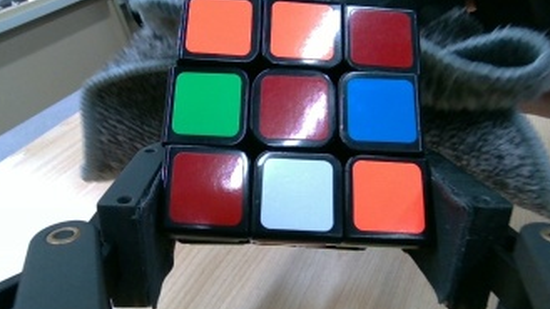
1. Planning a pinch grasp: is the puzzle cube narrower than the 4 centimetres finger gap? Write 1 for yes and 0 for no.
0
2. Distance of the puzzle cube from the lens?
9.0 centimetres.
